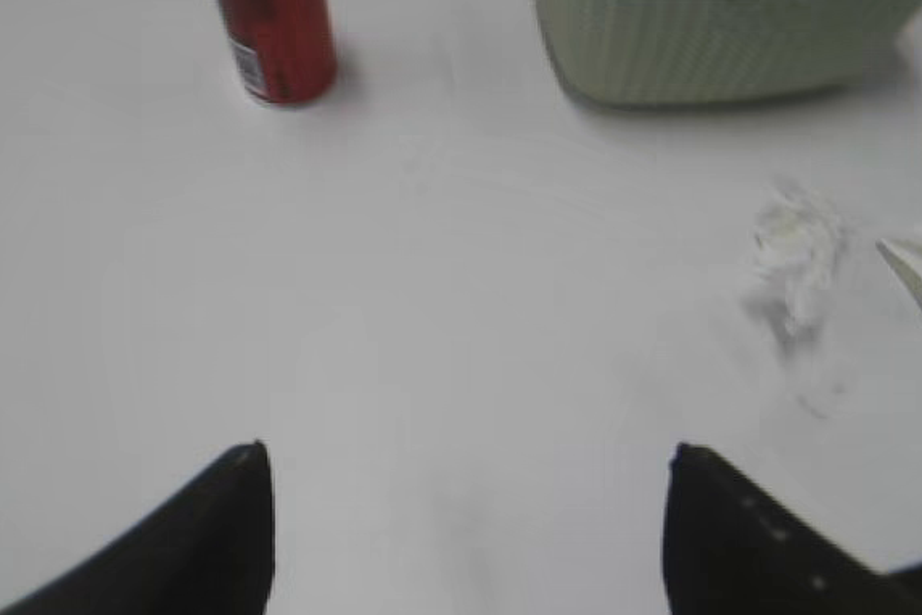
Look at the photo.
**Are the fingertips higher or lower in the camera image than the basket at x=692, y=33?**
lower

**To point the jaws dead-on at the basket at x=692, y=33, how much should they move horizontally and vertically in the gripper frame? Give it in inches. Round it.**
right by 5; up by 2

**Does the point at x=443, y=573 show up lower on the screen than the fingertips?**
yes

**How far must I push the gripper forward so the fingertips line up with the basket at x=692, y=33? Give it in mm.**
325

